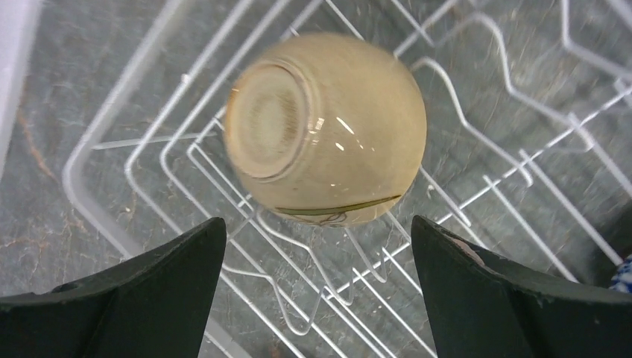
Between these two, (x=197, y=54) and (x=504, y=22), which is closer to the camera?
(x=504, y=22)

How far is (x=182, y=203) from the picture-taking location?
0.315 metres

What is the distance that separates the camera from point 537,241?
24.7 cm

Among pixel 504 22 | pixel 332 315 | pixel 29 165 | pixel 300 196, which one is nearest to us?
pixel 300 196

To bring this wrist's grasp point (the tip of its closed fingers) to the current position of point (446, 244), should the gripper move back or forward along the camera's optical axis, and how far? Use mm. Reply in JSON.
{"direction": "back", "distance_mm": 43}

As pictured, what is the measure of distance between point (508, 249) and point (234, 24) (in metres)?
0.280

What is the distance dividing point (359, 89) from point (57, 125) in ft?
1.107

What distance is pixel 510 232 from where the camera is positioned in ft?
0.819

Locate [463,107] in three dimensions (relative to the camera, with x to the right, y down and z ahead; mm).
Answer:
(102, -52, 231)

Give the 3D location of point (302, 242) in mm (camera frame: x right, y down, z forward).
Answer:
(-17, 58, 297)

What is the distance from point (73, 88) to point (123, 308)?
1.064 ft

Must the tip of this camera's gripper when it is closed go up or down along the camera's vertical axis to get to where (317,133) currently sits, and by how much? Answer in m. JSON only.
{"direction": "up", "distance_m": 0.039}

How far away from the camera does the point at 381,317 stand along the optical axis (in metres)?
0.301

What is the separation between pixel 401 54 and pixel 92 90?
28.3 cm

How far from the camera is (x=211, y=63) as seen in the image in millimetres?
265

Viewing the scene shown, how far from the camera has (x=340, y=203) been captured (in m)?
0.158

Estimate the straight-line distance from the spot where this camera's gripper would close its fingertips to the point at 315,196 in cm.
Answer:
1.2

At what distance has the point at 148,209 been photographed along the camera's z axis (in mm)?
328

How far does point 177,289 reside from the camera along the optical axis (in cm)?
9.7

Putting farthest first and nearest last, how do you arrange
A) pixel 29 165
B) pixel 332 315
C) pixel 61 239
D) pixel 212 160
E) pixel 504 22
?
pixel 61 239 → pixel 29 165 → pixel 332 315 → pixel 212 160 → pixel 504 22

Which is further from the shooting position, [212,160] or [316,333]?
[316,333]

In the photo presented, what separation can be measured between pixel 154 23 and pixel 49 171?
8.31 inches

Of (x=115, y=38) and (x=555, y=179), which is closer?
(x=555, y=179)

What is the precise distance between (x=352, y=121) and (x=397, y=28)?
0.123 meters

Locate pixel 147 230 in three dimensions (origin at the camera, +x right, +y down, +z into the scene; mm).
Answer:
(-182, 53, 336)

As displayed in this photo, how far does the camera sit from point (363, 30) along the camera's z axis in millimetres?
231

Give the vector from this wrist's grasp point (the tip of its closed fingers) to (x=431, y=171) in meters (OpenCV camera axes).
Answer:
(0.088, -0.025, 0.101)
